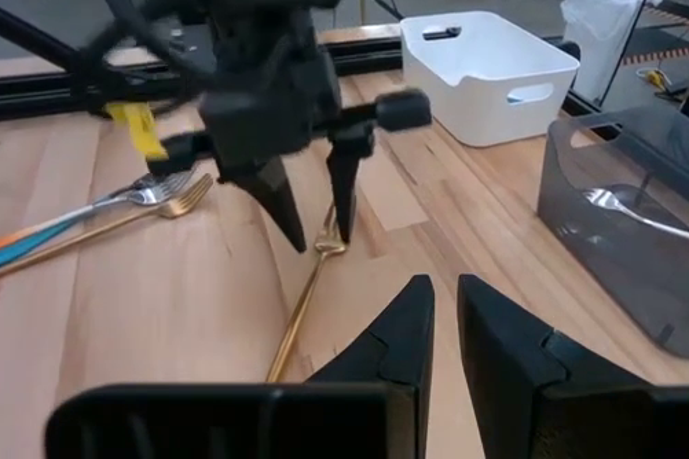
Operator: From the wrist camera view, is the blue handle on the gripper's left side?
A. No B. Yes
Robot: B
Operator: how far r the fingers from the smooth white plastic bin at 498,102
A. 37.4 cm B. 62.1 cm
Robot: A
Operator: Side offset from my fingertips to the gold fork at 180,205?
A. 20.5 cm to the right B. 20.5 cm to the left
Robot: B
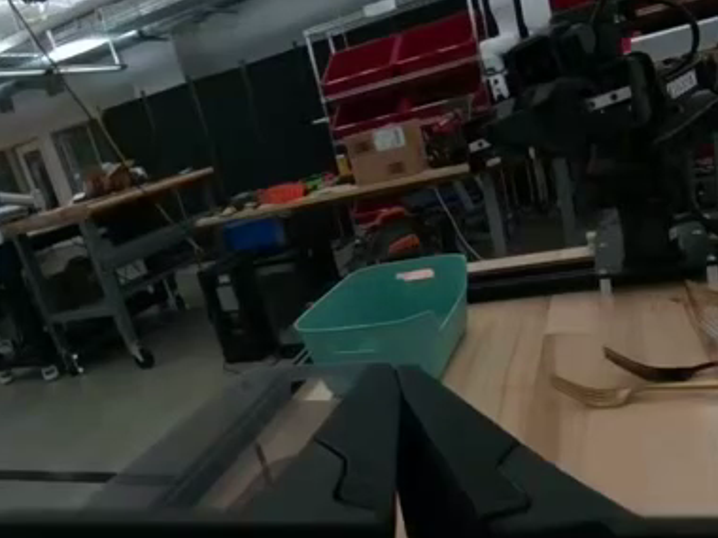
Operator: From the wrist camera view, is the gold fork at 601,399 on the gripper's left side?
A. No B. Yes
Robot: A
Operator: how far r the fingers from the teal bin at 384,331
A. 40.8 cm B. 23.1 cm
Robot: A
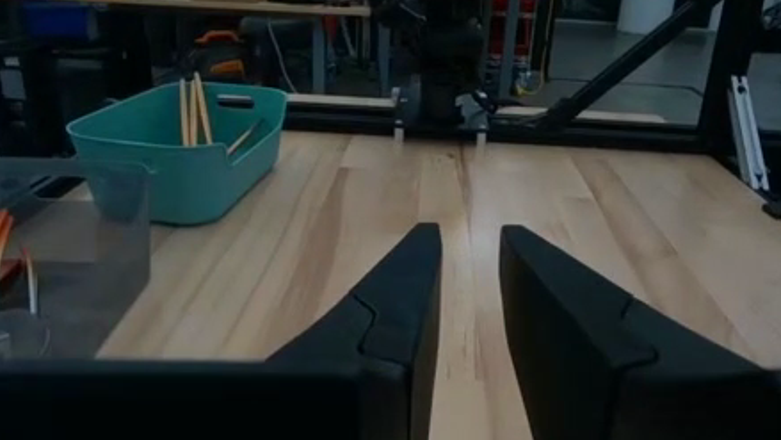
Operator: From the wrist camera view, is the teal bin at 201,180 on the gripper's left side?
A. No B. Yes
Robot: B
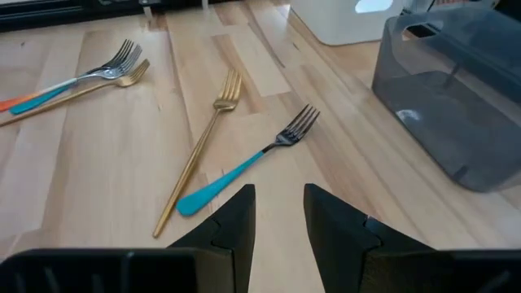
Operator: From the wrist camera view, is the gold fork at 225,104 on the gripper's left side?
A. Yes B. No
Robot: A
